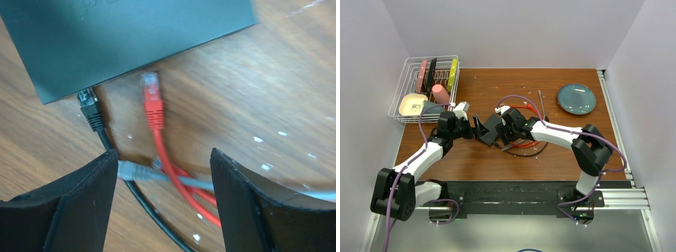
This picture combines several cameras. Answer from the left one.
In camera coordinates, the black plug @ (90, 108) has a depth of 6.9 inches.
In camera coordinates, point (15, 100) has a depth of 7.7 inches.
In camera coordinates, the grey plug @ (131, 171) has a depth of 7.2 inches.
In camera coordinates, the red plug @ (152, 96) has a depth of 6.8 inches.
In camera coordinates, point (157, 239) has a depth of 8.7 inches.
